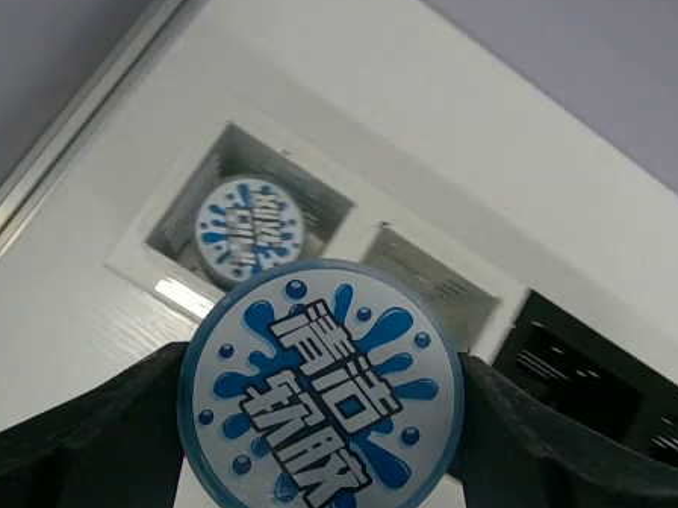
From where this photo was taken, how far away is point column 510, row 278? In centimeters, please.
=> 31.5
What distance is there between point column 366, row 9 and point column 460, row 126? In centimeters, please.
=> 11.6
Please report the distance between the lens and point column 115, row 15. In centimeters, please.
=> 44.5
What's the distance from my viewpoint to point column 556, row 156? In centimeters, please.
=> 48.3
Between point column 556, row 156 and point column 510, row 278, what's the distance? In centimeters, please.
=> 21.0
Which is closest to the camera between point column 460, row 126 and point column 233, row 383?
=> point column 233, row 383
Judging from the image, how far is point column 115, row 15 from point column 233, row 383? In centimeters, please.
=> 40.2
